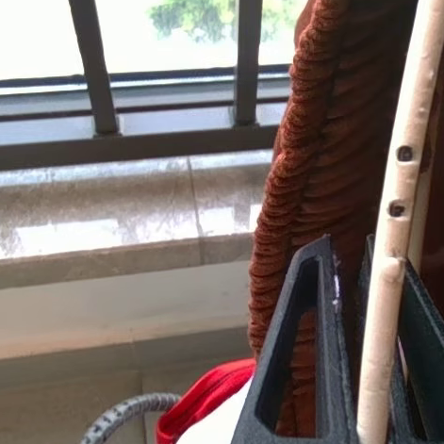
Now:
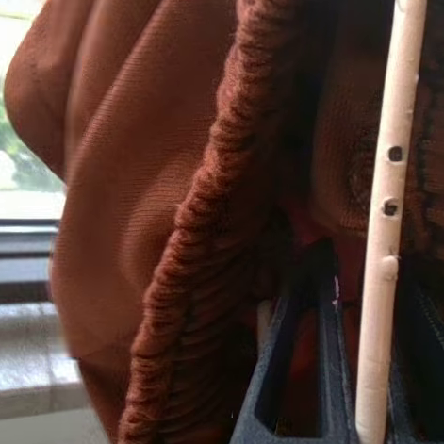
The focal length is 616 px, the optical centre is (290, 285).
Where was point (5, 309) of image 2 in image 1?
[154, 164]
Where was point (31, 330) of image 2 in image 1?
[180, 184]
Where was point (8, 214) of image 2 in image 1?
[148, 67]
